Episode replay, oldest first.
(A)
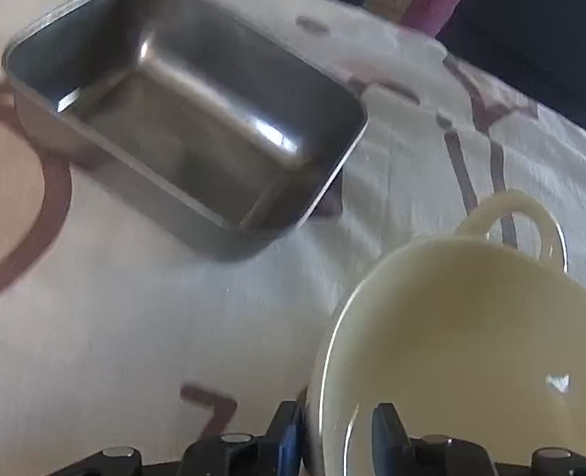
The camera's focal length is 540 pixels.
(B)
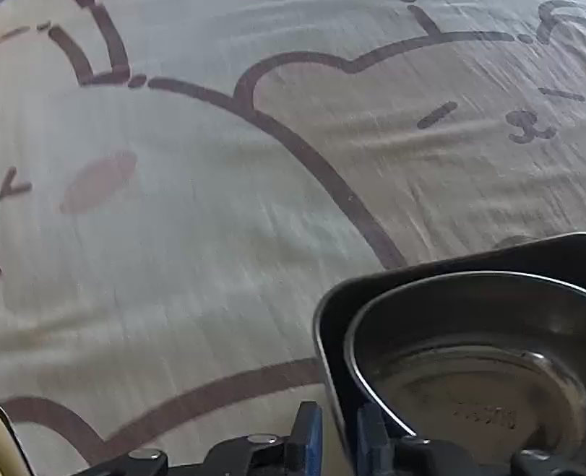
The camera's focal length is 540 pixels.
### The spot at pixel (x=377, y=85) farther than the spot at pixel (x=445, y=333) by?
13.1 cm

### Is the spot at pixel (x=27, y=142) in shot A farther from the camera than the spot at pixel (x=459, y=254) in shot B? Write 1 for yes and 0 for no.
0

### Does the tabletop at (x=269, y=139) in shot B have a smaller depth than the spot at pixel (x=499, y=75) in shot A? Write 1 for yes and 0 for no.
1

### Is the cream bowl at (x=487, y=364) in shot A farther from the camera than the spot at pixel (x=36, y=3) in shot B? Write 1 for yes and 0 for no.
0

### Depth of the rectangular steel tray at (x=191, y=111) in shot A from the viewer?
25.4 cm

